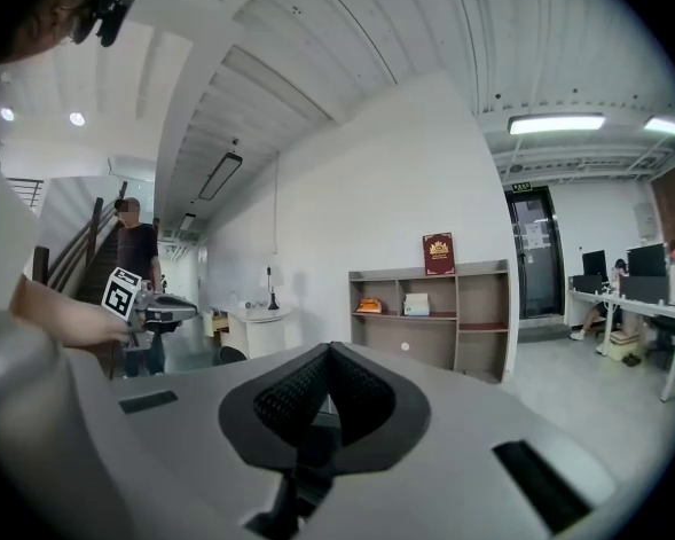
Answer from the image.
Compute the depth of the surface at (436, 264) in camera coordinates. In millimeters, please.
Somewhere near 900 mm.
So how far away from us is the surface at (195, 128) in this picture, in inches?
Roughly 47.1 in from the viewpoint.
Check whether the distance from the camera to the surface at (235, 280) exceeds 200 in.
no
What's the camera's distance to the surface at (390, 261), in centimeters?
The camera is 111.9 cm from the surface at (390, 261).
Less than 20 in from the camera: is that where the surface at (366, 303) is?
no
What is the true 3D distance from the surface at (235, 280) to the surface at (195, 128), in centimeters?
Roughly 214.2 cm in a straight line.
